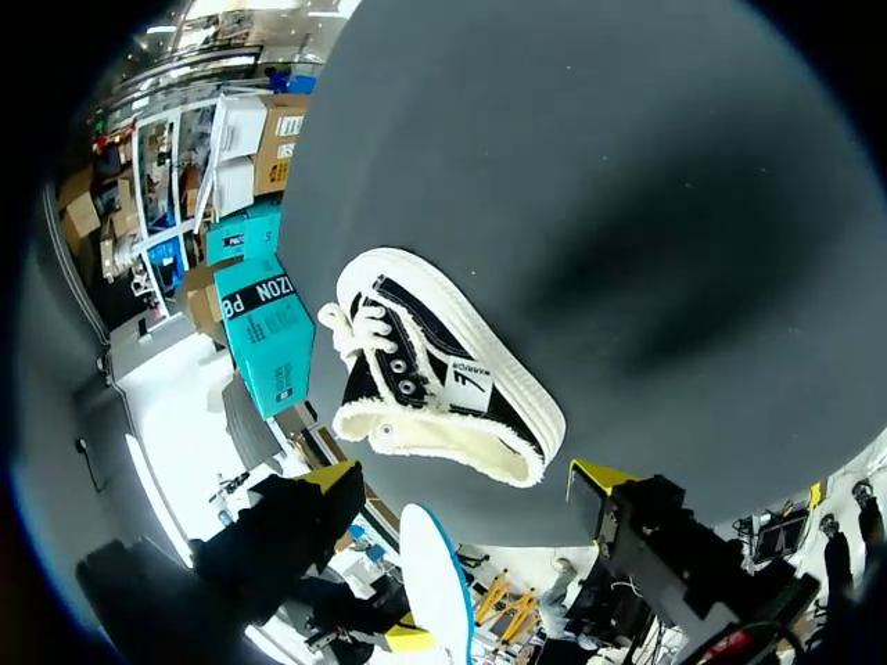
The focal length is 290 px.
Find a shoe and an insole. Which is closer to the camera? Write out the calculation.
Shoe: pixel (444, 371), depth ≈ 21.0 cm
Insole: pixel (437, 583), depth ≈ 16.5 cm
Compare the depths: 16.5 < 21.0
Answer: insole
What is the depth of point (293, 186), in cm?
36.3
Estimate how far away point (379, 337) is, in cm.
21.2
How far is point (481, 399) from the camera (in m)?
0.20
